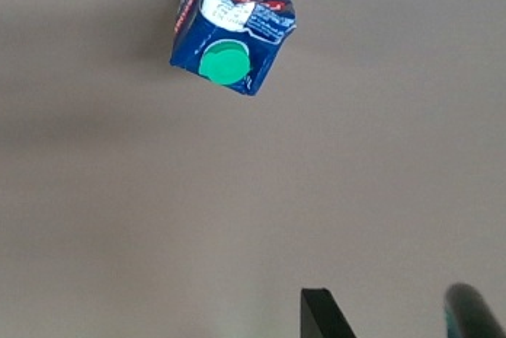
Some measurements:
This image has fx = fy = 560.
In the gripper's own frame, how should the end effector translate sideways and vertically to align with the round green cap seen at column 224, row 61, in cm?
It's 4.8 cm right and 5.6 cm up.
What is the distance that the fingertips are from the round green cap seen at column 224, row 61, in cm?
That's about 23.5 cm.
